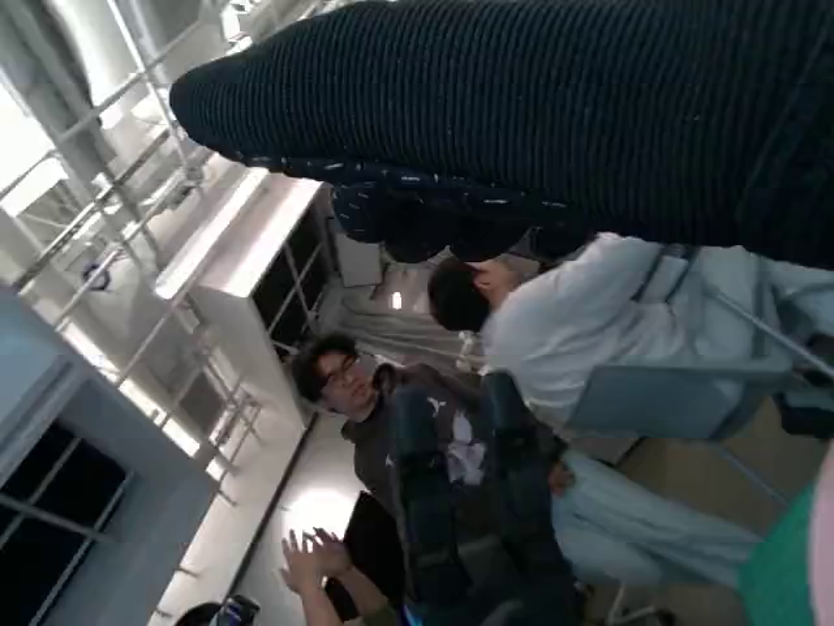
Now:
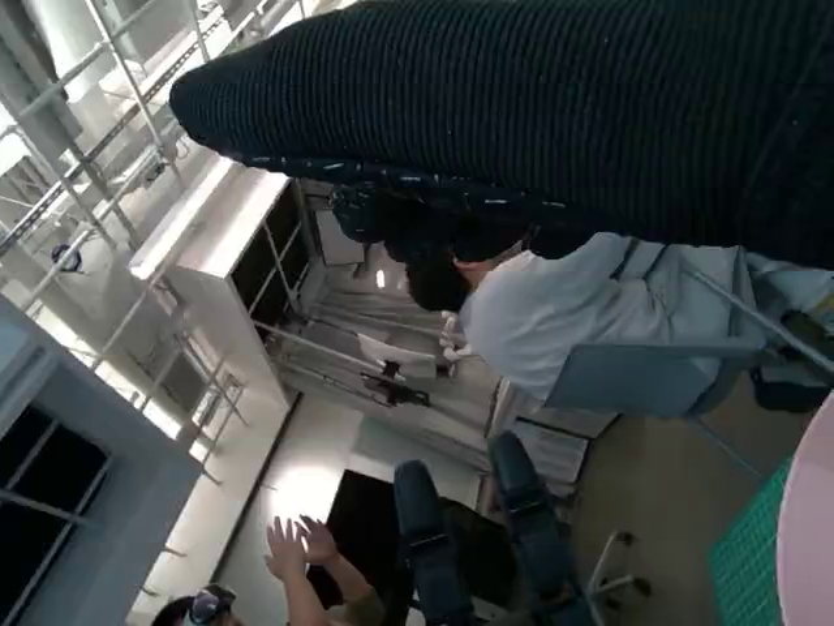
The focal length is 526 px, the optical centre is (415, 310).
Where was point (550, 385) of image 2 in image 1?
[571, 406]
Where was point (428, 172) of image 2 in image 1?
on the gripper
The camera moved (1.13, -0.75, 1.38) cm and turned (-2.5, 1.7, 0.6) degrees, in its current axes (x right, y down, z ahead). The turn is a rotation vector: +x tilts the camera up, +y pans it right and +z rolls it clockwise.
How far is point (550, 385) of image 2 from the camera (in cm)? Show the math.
Same point in image 1: (571, 406)
Lens distortion: small
With the camera's turn undone = (571, 406) rotated by (2.5, -1.7, -0.6) degrees = (554, 380)
Disparity in y = 380 − 385 = -5 px, too small to triangulate
Estimated depth ≈ 109.7 cm
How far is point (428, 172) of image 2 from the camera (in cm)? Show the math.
Same point in image 1: it moves with the camera, so can't triangulate
Estimated depth ≈ 7.3 cm
